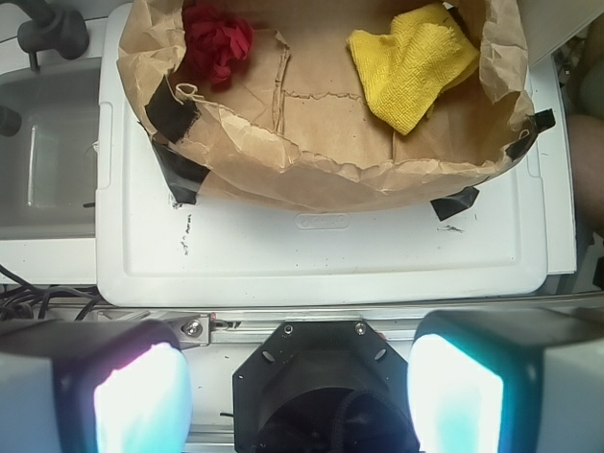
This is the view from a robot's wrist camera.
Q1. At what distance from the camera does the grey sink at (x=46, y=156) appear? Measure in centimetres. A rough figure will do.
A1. 34 cm

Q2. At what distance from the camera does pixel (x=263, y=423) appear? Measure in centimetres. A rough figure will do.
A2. 19 cm

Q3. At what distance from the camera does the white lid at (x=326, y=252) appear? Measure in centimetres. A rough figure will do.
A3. 28 cm

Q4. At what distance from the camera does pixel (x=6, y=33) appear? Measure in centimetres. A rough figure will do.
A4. 30 cm

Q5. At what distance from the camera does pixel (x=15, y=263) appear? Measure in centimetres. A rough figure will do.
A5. 29 cm

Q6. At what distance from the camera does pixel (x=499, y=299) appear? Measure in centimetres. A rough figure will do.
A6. 28 cm

